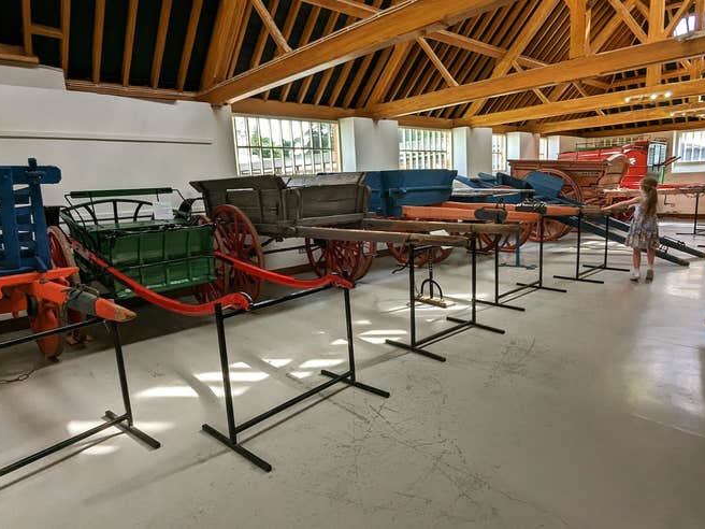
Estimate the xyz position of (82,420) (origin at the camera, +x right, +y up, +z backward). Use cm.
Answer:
(-165, -96, -283)

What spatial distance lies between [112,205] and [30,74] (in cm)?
165

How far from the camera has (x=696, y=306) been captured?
4.32 m

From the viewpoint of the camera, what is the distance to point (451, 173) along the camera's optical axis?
6.92 metres

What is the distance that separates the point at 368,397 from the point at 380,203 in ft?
13.4

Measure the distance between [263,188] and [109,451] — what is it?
3039 mm

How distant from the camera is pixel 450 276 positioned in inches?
246

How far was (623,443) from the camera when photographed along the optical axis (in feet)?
7.13

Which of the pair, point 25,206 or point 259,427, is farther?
point 25,206

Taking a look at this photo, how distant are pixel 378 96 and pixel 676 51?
193 inches

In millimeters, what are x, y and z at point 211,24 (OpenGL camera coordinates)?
(-1956, 3355, -6316)

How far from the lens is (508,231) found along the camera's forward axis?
362 centimetres

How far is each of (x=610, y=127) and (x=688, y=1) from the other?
8.82m

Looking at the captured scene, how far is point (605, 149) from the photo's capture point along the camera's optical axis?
39.0 ft

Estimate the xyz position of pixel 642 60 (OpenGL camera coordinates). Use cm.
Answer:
(389, 273, -571)

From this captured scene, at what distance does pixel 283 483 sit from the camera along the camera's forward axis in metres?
2.10

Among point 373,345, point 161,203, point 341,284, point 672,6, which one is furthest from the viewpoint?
point 672,6

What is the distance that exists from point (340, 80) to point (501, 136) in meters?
6.98

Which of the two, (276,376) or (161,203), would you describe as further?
(161,203)

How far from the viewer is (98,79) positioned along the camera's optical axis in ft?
19.3

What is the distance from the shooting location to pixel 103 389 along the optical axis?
10.7 ft

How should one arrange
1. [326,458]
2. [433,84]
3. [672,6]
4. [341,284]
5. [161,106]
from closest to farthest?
[326,458], [341,284], [161,106], [433,84], [672,6]

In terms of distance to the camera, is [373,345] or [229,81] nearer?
[373,345]
